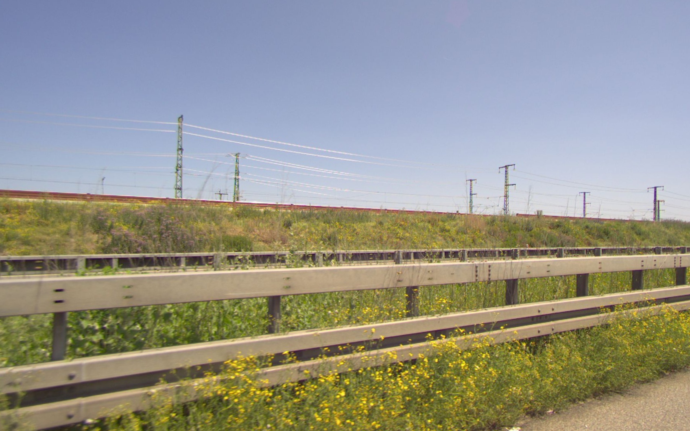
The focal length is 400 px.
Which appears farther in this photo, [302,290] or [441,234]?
[441,234]

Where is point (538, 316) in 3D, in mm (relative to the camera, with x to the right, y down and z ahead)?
(1960, 991, 3953)

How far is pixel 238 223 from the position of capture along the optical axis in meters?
27.7

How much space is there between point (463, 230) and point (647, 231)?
3204 cm

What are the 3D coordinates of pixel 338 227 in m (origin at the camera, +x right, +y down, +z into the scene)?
(-0.48, 0.91, 30.84)

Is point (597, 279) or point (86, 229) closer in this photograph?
point (597, 279)

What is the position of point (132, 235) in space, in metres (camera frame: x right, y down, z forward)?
(-11.94, 1.08, 23.13)

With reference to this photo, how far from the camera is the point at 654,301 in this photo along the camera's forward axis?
4.65 m

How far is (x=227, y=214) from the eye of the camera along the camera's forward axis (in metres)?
30.6

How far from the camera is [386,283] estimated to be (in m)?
3.26

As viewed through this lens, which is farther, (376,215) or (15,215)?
(376,215)

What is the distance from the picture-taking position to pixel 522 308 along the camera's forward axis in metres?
3.76

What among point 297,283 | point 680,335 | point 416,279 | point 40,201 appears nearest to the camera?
point 297,283

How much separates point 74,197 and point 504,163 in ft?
195

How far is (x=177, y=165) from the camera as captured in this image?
42965mm

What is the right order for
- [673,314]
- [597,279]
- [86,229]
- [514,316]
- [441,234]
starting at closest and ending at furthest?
[514,316], [673,314], [597,279], [86,229], [441,234]

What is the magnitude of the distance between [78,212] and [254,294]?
85.2 ft

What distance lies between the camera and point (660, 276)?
677cm

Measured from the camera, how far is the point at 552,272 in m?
4.35

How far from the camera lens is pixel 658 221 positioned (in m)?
59.7

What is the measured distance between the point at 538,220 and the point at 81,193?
42022 mm

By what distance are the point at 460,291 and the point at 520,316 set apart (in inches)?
67.3

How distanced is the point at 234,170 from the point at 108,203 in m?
41.5
